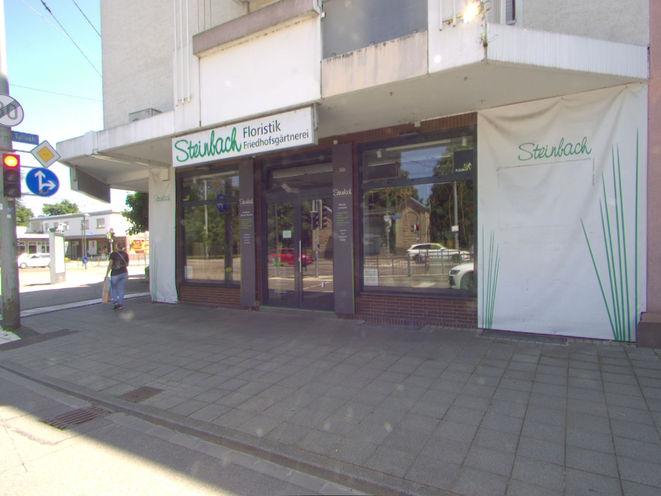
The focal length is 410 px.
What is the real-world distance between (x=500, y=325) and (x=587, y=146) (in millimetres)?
2703

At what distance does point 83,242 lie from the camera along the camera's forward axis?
214ft

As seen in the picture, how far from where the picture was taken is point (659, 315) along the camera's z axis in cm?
515

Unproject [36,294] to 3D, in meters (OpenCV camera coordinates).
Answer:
(-9.88, 1.52, 13.57)

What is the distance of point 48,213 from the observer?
77802 mm

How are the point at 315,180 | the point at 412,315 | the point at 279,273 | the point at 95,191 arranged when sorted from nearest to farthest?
the point at 412,315
the point at 279,273
the point at 315,180
the point at 95,191

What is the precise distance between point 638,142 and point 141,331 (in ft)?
26.5

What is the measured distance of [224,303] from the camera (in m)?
9.11

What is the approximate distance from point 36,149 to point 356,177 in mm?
6586

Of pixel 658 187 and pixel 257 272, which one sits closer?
pixel 658 187

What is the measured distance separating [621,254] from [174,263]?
29.0 ft

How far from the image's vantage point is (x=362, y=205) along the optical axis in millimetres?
7363

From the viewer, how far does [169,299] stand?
994cm

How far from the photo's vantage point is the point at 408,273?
289 inches

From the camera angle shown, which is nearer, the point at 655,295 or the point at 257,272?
the point at 655,295

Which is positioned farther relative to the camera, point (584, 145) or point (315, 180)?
point (315, 180)

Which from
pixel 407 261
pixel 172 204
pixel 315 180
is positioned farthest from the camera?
pixel 172 204

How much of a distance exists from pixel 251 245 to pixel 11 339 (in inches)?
178

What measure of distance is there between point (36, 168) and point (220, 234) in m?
3.86

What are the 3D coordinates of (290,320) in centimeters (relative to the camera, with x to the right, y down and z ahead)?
(-75, 130, 757)

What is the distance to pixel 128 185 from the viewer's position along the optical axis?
1178cm

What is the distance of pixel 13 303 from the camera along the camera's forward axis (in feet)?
26.3

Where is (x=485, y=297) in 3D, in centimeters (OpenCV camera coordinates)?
(238, 74, 624)
